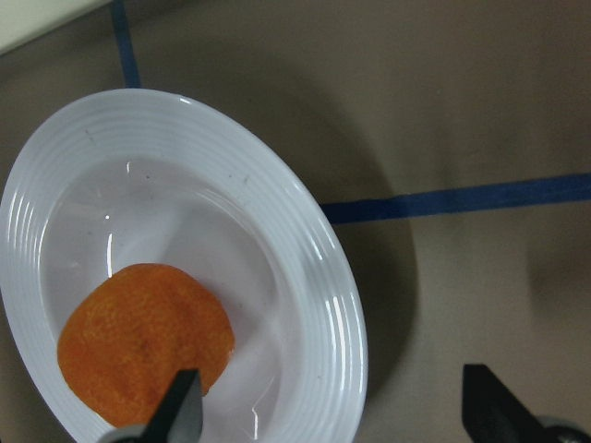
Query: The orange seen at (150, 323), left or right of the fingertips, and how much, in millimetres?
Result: 73 millimetres left
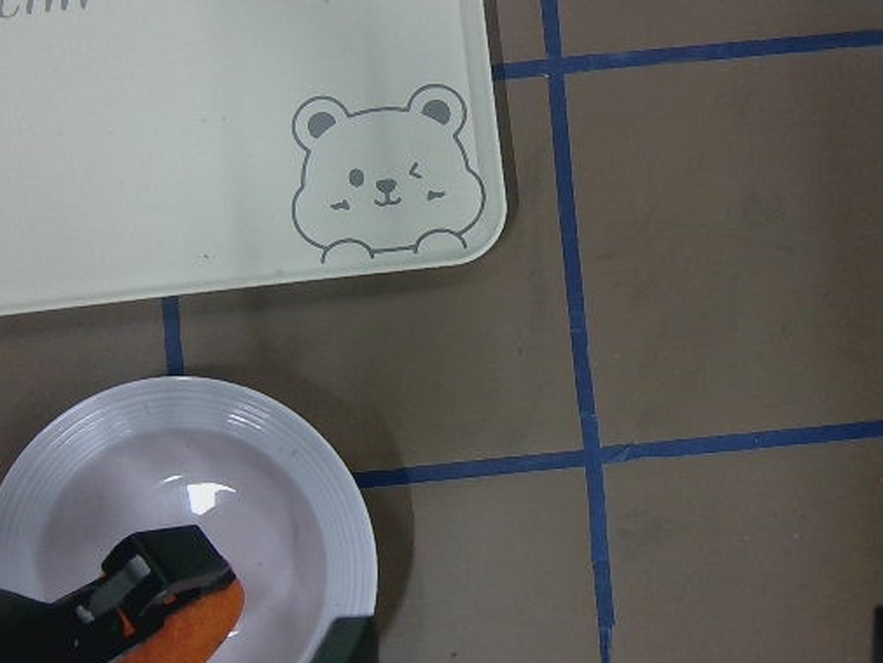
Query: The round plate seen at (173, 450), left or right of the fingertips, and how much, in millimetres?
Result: 235 millimetres left
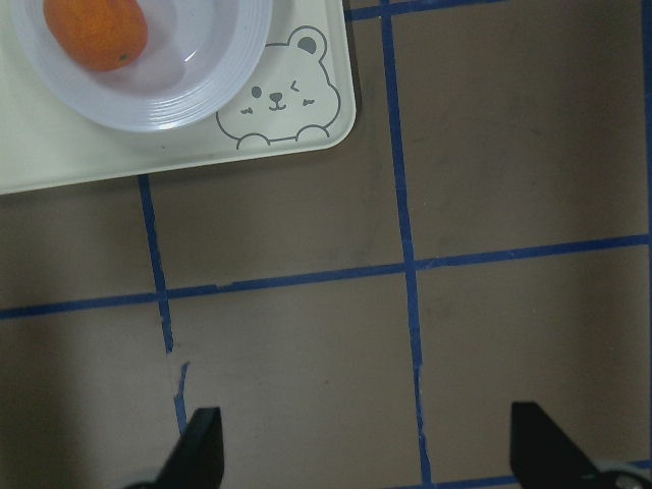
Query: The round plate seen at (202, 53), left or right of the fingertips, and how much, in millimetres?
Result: 128 millimetres left
